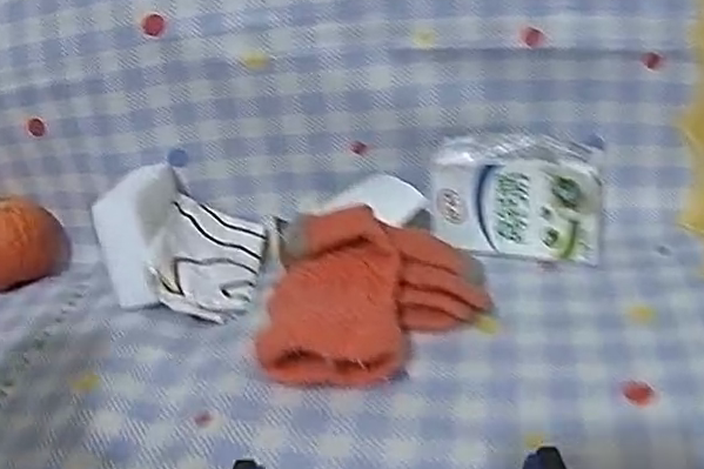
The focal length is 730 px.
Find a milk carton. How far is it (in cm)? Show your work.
Pixel: (520, 213)
Edges: (429, 198), (602, 198)
Apparent span = 602 - 429 = 173 px
Actual span ≈ 10.9 cm
Depth = focal length * actual span / apparent span = 730 * 10.9 / 173 = 46.0 cm
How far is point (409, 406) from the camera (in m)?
0.35
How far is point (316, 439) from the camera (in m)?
0.33
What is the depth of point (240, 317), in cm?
42.1
